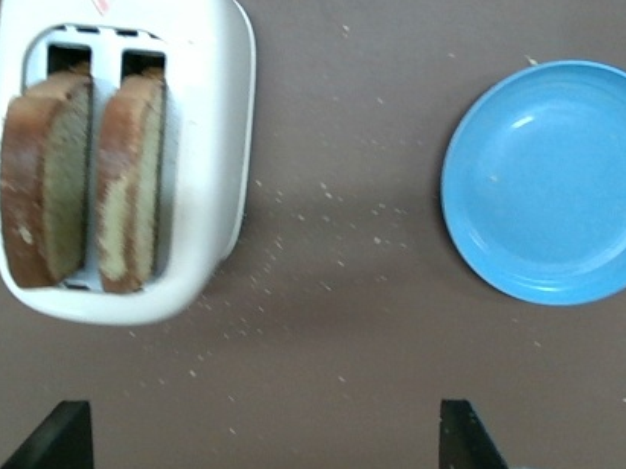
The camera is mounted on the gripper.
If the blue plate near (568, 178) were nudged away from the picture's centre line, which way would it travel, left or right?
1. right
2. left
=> 1.
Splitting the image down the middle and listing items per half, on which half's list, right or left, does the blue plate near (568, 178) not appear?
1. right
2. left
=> 2.
